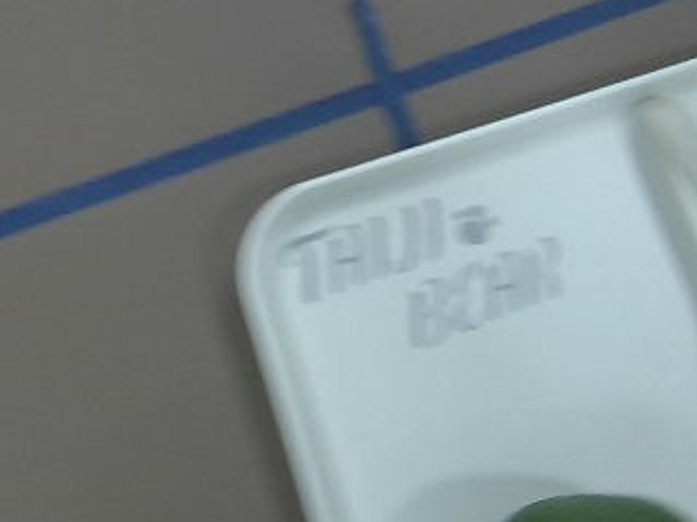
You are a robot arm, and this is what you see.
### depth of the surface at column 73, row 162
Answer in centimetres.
36 cm

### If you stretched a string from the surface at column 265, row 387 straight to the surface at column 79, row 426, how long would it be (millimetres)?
68 mm

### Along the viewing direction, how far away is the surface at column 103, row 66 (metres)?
0.37 m

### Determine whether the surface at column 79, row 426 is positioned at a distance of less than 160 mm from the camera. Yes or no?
no

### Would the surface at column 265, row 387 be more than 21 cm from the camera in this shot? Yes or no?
yes

